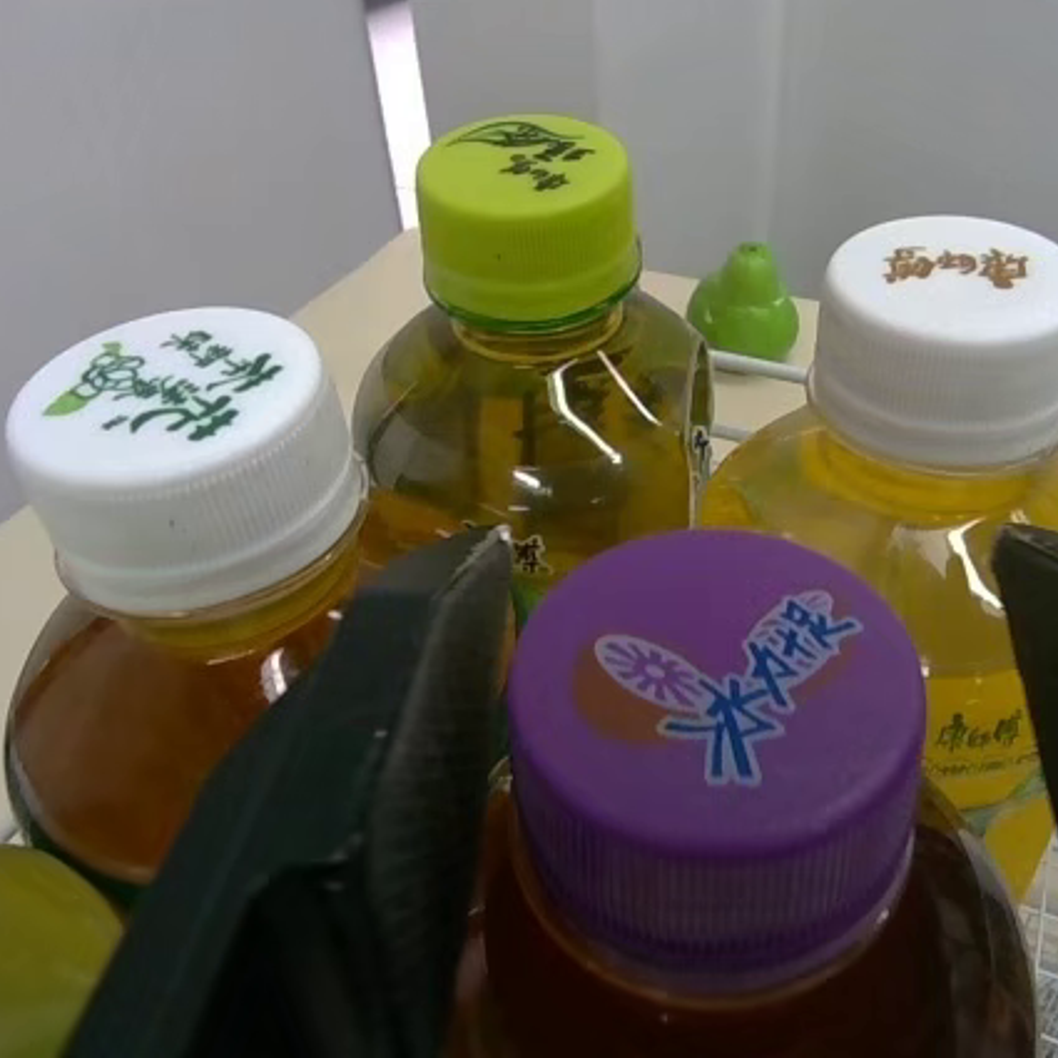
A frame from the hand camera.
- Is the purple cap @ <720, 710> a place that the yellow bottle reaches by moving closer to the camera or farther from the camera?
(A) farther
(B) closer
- (B)
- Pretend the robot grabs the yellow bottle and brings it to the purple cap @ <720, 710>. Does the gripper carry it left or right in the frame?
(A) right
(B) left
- (B)
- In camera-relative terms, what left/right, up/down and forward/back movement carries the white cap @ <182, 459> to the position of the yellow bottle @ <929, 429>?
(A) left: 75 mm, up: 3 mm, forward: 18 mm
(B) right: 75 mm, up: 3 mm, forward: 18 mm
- (B)
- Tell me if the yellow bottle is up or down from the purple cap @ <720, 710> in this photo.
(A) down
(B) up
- (B)
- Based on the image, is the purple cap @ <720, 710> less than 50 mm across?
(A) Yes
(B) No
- (A)
